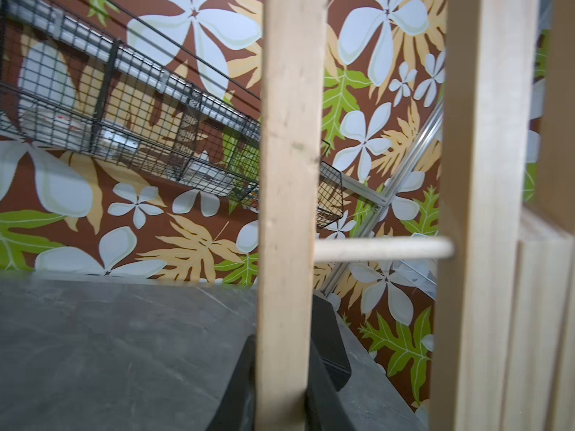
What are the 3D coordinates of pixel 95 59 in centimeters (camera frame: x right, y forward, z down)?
(-28.7, 34.2, -21.7)

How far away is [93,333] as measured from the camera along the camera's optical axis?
386 mm

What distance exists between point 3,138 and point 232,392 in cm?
51.4

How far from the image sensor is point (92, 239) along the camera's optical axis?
464 mm

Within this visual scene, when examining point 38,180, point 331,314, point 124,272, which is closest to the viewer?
point 38,180

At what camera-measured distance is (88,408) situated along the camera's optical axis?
30.9 centimetres

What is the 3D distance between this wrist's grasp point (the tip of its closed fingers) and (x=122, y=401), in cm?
38.9

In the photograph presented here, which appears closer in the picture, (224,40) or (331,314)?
(224,40)

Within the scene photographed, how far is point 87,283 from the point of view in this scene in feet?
1.476

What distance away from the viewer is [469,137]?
6.6 cm

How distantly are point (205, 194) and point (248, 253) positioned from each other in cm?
22.4

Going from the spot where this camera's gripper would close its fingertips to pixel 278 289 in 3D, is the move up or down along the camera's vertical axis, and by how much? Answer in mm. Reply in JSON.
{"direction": "up", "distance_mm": 32}

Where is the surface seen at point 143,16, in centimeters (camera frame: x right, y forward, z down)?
(-21.4, 34.5, -27.7)

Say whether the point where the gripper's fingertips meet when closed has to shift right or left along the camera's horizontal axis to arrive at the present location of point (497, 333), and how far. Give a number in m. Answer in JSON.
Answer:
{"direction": "right", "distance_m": 0.065}

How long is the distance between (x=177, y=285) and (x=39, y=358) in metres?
0.262

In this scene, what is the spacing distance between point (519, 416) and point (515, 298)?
0.120 feet

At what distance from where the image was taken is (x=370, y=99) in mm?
636

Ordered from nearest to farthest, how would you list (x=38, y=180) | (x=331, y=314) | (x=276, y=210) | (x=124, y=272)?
(x=276, y=210) → (x=38, y=180) → (x=124, y=272) → (x=331, y=314)

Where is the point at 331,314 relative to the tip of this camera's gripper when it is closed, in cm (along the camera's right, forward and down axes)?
(12.8, 60.2, 21.6)

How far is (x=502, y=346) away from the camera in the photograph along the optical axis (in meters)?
0.074

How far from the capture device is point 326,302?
73.9cm

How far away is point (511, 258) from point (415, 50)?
0.744 meters

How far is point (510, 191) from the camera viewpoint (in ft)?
0.221

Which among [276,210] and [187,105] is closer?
[276,210]

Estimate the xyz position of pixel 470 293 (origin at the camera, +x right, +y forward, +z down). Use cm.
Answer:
(5.2, 7.1, 2.1)

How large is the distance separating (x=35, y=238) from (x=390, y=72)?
841 millimetres

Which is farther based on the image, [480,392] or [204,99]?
[204,99]
